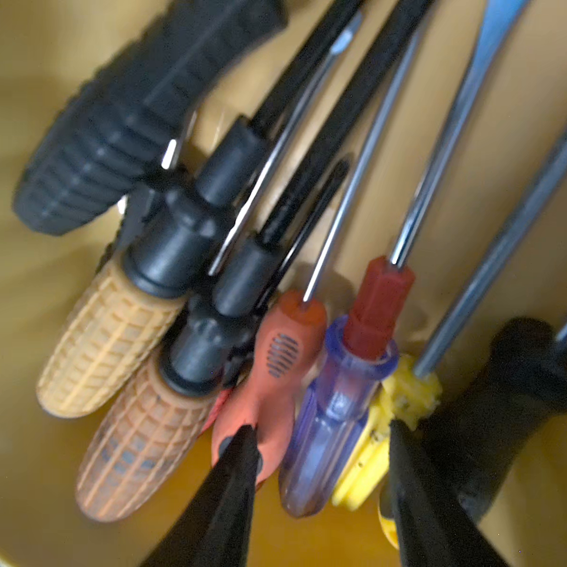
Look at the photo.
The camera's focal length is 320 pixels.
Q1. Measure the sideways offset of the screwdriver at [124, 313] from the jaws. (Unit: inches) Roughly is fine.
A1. left 2 inches

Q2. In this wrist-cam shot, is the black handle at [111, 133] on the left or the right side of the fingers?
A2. left

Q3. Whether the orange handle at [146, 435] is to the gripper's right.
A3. no

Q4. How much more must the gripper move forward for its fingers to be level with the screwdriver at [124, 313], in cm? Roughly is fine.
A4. about 1 centimetre

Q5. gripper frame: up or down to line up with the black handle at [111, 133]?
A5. up

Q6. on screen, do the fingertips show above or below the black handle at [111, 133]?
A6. below

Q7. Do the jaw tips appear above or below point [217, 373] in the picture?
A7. below

